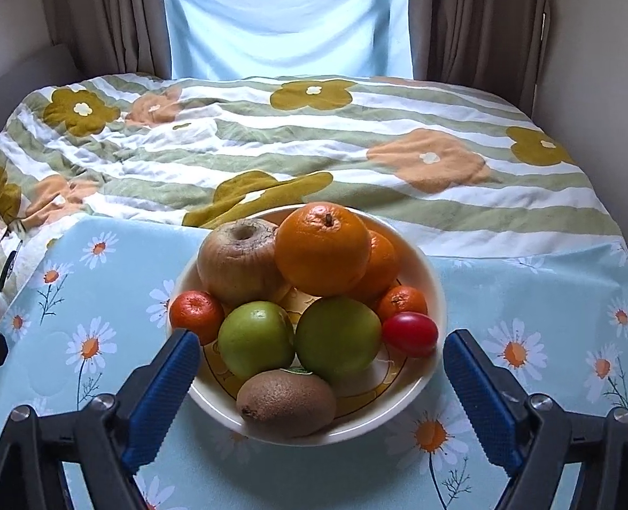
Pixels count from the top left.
### Tell me which of the point at (384, 497) and the point at (394, 371) is more distant from the lens.
The point at (394, 371).

### Please report the distance between the lens and the point at (204, 493). Measure in centimeters.
16.6 cm.

### The point at (361, 324) — depth in centimeters?
19.1 cm.

### Okay, the point at (336, 83) versus the point at (473, 353): which one's closer to the camera?
The point at (473, 353).

### Find the distance between the point at (85, 442) and the camera. Measure in centimeters.
5.2 cm.

### What's the straight distance from the point at (384, 497) over to the point at (204, 493) in centimeters?
11.6 cm.

